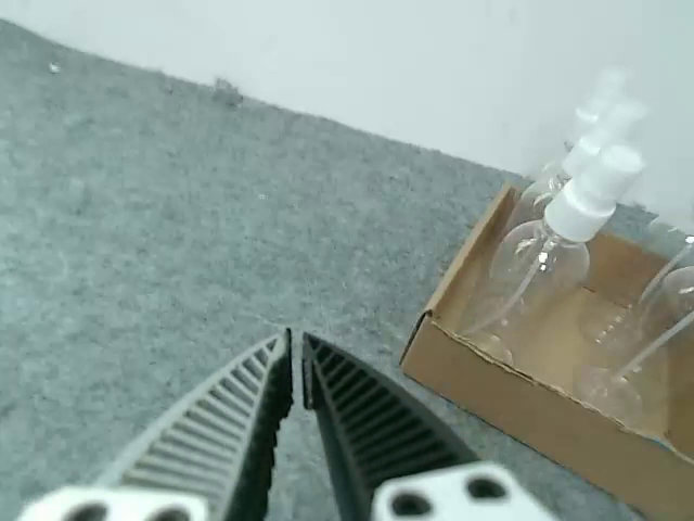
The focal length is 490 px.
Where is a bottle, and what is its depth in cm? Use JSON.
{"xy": [540, 261], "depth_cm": 24.2}
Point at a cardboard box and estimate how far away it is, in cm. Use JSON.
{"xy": [637, 466], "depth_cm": 24.4}
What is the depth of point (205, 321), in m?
0.29
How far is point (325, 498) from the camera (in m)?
0.22
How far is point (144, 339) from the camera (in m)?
0.27
